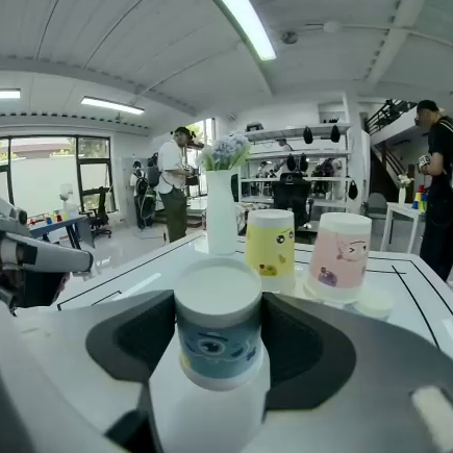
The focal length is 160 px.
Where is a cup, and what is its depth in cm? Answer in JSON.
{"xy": [269, 236], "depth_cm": 16.2}
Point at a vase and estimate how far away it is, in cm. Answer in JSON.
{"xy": [221, 210], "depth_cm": 43.2}
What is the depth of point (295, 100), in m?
2.522
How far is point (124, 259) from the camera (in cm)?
211.4
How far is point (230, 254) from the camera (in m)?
0.452
